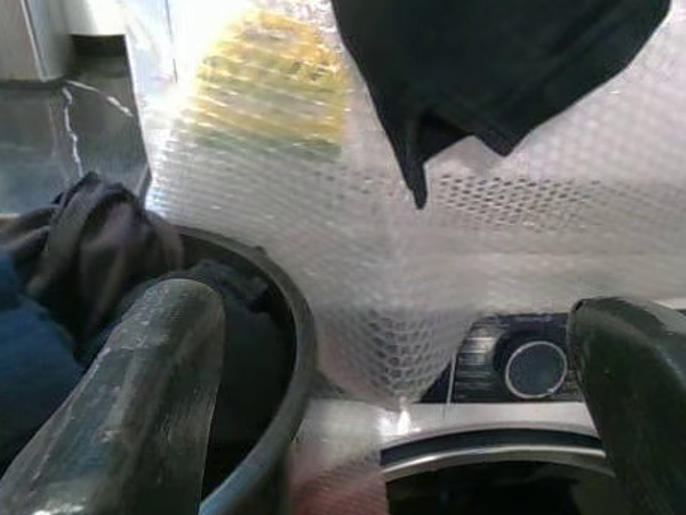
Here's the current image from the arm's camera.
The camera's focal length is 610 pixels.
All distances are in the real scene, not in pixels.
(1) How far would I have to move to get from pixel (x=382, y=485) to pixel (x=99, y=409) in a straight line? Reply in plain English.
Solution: distance from pixel (x=382, y=485) to pixel (x=99, y=409) is roughly 0.432 m
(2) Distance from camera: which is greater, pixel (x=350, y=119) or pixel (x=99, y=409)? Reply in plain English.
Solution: When pixel (x=350, y=119) and pixel (x=99, y=409) are compared by camera distance, the farther is pixel (x=350, y=119).
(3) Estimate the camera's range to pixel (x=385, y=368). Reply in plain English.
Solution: The camera sees pixel (x=385, y=368) at a depth of 0.405 m.
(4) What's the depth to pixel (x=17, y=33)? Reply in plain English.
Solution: The range from the camera to pixel (x=17, y=33) is 0.621 m.
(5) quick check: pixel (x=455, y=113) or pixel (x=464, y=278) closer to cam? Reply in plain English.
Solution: Between pixel (x=455, y=113) and pixel (x=464, y=278), the one that comes first in depth is pixel (x=455, y=113).
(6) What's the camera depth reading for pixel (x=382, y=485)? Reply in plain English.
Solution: Judging by eye, pixel (x=382, y=485) is 0.462 m from the camera.
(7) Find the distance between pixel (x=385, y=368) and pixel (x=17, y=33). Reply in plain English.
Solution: Measured point to point, pixel (x=385, y=368) and pixel (x=17, y=33) are 0.525 m apart.
